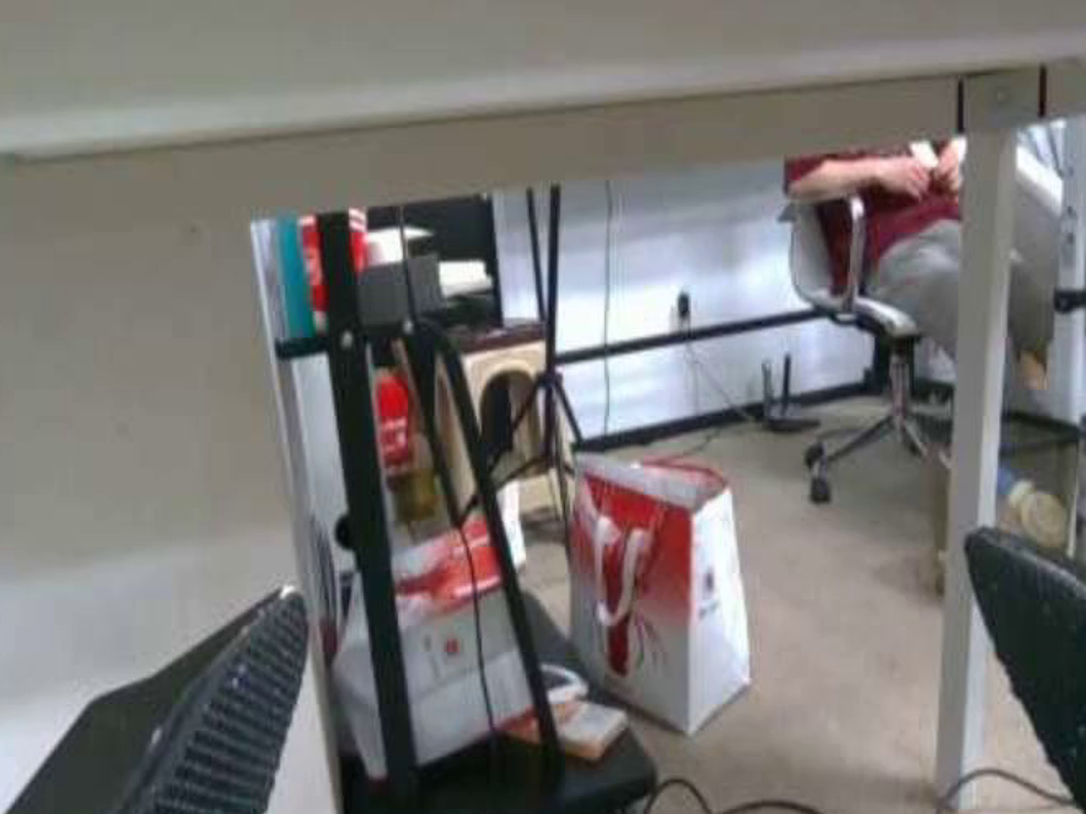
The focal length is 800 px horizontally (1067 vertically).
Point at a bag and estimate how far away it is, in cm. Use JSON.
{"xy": [660, 636], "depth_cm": 130.6}
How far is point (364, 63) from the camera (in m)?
0.26
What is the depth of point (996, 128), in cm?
83.2
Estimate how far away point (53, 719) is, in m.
0.78
